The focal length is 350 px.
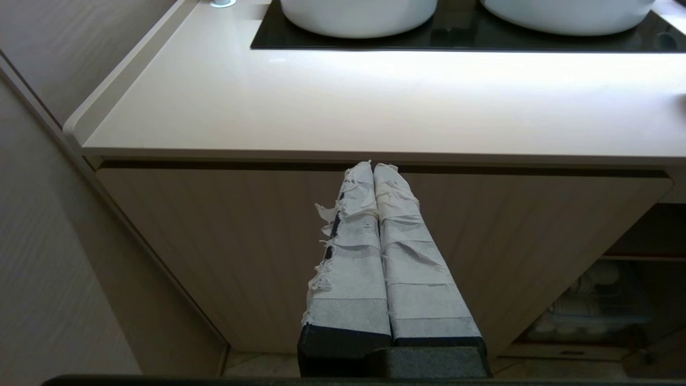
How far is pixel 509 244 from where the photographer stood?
1.953 ft

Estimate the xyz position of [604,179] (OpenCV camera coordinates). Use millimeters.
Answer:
(351, -25, 465)

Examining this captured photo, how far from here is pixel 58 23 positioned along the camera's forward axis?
50.1cm

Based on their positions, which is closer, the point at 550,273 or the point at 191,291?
the point at 550,273

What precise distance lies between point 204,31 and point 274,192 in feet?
1.379

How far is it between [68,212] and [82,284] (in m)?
0.134

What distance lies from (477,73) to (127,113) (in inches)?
21.83

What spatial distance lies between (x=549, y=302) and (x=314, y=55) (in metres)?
0.712

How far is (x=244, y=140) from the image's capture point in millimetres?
472

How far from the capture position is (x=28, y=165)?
0.473 m

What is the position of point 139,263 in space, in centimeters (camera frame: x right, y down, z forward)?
(-42.6, 13.7, 72.5)

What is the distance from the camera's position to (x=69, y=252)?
558mm

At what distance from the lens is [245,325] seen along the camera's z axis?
3.196 ft

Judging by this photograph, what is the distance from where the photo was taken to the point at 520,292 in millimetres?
732

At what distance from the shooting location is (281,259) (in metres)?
0.671

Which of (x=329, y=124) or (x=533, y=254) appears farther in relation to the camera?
(x=533, y=254)

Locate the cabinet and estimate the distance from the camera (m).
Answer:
(214,241), 0.637 m

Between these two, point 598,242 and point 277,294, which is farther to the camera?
point 277,294
